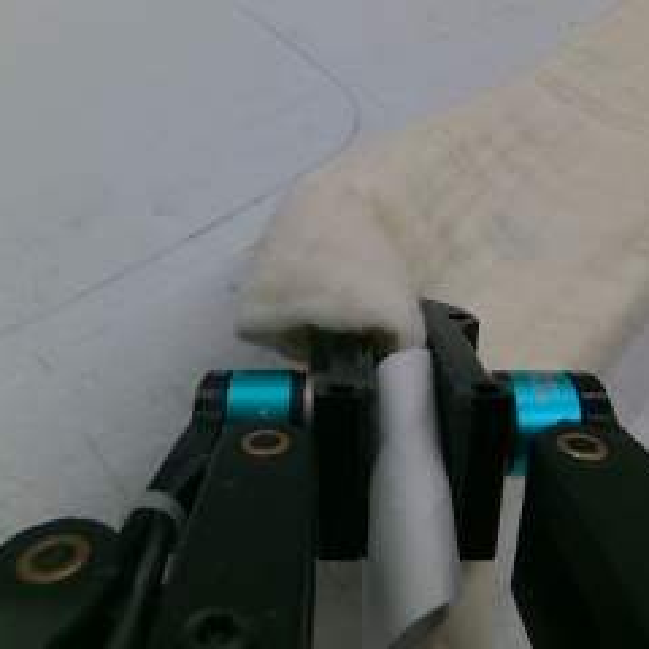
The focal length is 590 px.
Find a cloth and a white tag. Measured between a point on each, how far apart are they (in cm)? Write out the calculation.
Cloth: at (515, 204), depth ≈ 16.2 cm
White tag: at (412, 474), depth ≈ 8.3 cm
Difference in the image plane ≈ 6.7 cm
Depth difference = 16.2 - 8.3 = 7.9 cm
Total distance = √(difference in the image plane² + depth difference²) = √(6.7² + 7.9²) = 10.4 cm
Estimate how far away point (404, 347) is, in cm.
9.7
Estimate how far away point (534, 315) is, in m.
0.133
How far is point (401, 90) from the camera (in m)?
0.192
